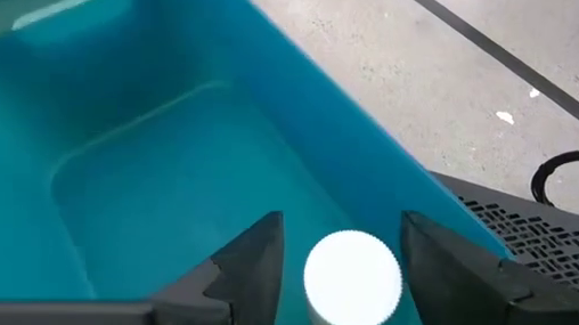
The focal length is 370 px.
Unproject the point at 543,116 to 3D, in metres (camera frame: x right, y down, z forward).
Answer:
(0.862, -0.155, 1.202)

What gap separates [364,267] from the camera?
0.309 feet

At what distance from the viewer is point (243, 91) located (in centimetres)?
20.7

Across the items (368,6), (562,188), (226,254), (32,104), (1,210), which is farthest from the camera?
(368,6)

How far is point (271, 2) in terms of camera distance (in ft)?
5.100

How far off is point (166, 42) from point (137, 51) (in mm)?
15

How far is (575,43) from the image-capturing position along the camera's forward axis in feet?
4.514

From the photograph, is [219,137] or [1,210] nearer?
[1,210]

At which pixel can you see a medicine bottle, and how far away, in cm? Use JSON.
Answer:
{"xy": [352, 281], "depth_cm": 9.2}

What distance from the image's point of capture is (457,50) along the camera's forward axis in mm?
1376

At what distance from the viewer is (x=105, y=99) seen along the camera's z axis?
0.186 meters

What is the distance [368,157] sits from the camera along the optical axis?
124 millimetres

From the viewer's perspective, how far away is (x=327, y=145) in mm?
154

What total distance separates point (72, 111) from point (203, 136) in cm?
6.2

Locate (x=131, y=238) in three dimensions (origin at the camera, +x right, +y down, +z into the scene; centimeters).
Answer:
(-7.1, 3.5, 17.0)

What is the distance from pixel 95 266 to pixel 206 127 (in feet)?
0.276

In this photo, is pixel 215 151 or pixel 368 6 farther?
pixel 368 6

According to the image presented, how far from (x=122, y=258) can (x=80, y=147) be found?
6.6 cm
